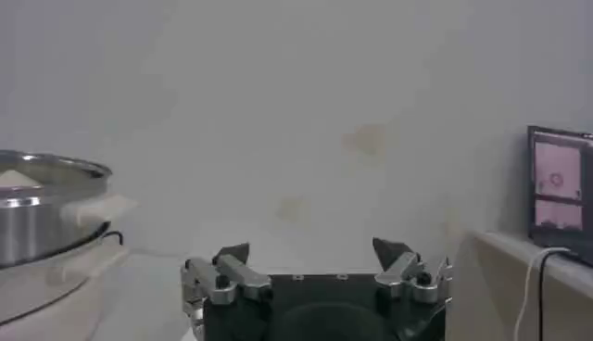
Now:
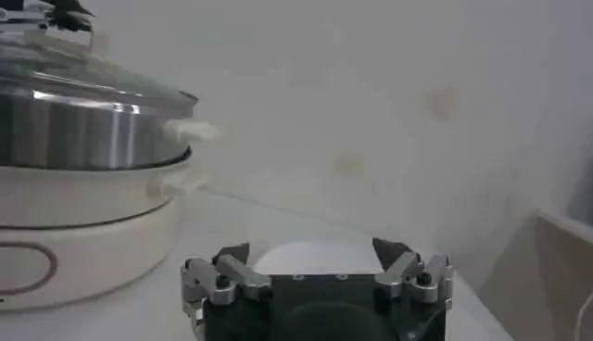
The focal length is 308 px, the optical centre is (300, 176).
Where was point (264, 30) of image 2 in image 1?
[190, 92]
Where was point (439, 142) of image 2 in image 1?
[371, 179]
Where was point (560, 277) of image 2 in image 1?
[503, 292]
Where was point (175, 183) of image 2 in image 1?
[81, 267]
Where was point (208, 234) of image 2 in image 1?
[143, 305]
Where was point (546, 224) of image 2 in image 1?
[480, 244]
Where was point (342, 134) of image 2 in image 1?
[278, 182]
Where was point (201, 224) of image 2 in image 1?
[137, 294]
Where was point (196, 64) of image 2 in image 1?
[127, 129]
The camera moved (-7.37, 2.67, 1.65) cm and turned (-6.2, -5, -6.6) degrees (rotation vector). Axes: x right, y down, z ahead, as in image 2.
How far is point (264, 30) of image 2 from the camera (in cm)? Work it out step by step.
Same point in image 1: (190, 92)
Lens distortion: small
Without the rotation = (190, 92) rotated by (6.2, 5, 6.6) degrees = (228, 47)
Disparity in x = 228 − 264 = -36 px
Pixels from centre = 228 − 300 = -72 px
Depth = (focal length × move right − pixels from centre × move ahead) ÷ disparity = (308 × (-7.37) − (-72) × 1.65) ÷ (-36) = (-2269.96 − (-118.8)) ÷ (-36) = -2151.16 ÷ (-36) = 59.8 cm
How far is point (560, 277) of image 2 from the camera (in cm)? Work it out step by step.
Same point in image 1: (503, 292)
Lens distortion: small
Without the rotation = (503, 292) rotated by (6.2, 5, 6.6) degrees = (521, 285)
Disparity in x = 521 − 560 = -39 px
Pixels from centre = 521 − 300 = 221 px
Depth = (focal length × move right − pixels from centre × move ahead) ÷ disparity = (308 × (-7.37) − 221 × 1.65) ÷ (-39) = (-2269.96 − 364.65) ÷ (-39) = -2634.61 ÷ (-39) = 67.6 cm
